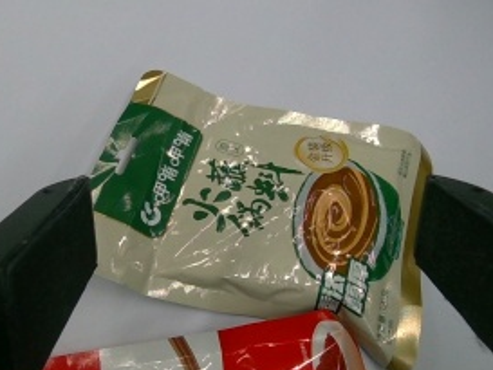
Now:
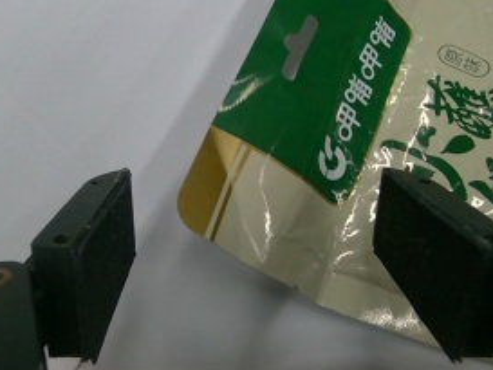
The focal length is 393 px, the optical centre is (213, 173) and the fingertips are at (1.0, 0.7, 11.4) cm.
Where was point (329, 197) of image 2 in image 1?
[149, 235]
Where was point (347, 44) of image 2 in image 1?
[158, 149]
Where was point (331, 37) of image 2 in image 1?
[146, 147]
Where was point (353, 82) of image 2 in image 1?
[164, 169]
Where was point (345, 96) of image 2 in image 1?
[158, 177]
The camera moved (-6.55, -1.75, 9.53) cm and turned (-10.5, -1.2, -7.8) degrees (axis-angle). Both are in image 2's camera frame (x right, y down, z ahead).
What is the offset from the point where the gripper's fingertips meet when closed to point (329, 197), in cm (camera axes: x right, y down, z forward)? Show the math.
In image 1: (149, 235)
Lens distortion: small
Corrected for the turn = (149, 235) rotated by (10.5, 1.2, 7.8) degrees = (155, 154)
Parallax in x = 155 - 329 = -174 px
Pixels from centre = 155 - 213 = -58 px
Depth = (focal length * move right - pixels from centre * move ahead) / parallax = (393 * (-6.55) - (-58) * 9.53) / (-174) = (-2574.15 - (-552.74)) / (-174) = -2021.41 / (-174) = 11.6 cm
Right of the camera = (x - centre x) * depth / focal length = (329 - 213) * 11.6 / 393 = 3.4 cm
Down from the camera = (y - centre y) * depth / focal length = (197 - 173) * 11.6 / 393 = 0.7 cm
Offset = (right, down, depth) - fingertips = (3.4, 0.7, 11.6) - (1.0, 0.7, 11.4) = (2.4, 0.0, 0.2) cm
Is that point where the fingertips would close? maybe
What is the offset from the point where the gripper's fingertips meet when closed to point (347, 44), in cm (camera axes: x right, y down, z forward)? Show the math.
In image 1: (158, 149)
Lens distortion: small
Corrected for the turn = (158, 149) rotated by (10.5, 1.2, 7.8) degrees = (174, 68)
Parallax in x = 174 - 347 = -173 px
Pixels from centre = 174 - 213 = -39 px
Depth = (focal length * move right - pixels from centre * move ahead) / parallax = (393 * (-6.55) - (-39) * 9.53) / (-173) = (-2574.15 - (-371.67)) / (-173) = -2202.48 / (-173) = 12.7 cm
Right of the camera = (x - centre x) * depth / focal length = (347 - 213) * 12.7 / 393 = 4.3 cm
Down from the camera = (y - centre y) * depth / focal length = (44 - 173) * 12.7 / 393 = -4.2 cm
Offset = (right, down, depth) - fingertips = (4.3, -4.2, 12.7) - (1.0, 0.7, 11.4) = (3.3, -4.9, 1.3) cm
Is that point where the fingertips would close? no
